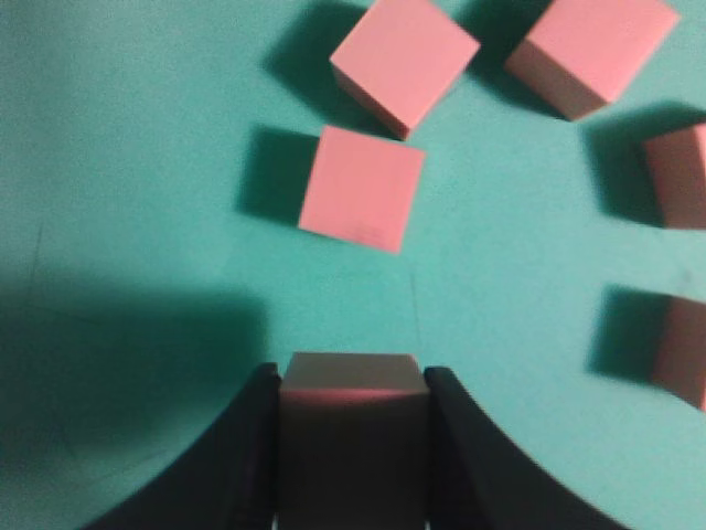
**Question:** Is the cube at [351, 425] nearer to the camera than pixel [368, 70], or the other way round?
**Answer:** the cube at [351, 425]

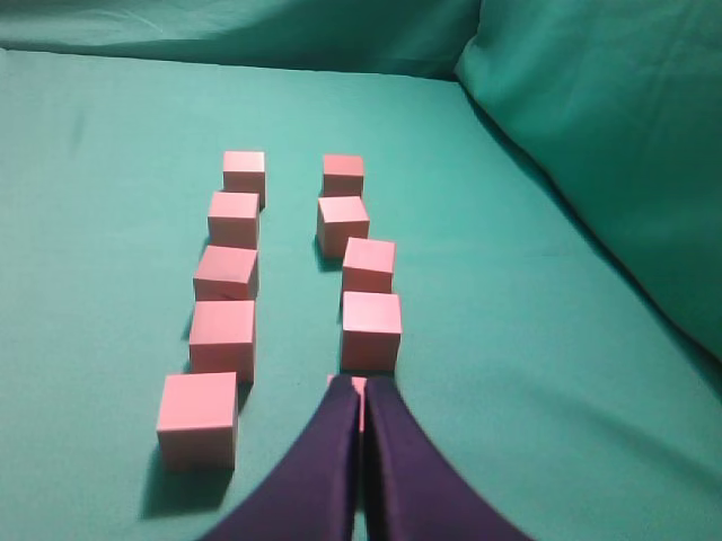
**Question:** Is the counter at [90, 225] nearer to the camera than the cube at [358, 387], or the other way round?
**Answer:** the cube

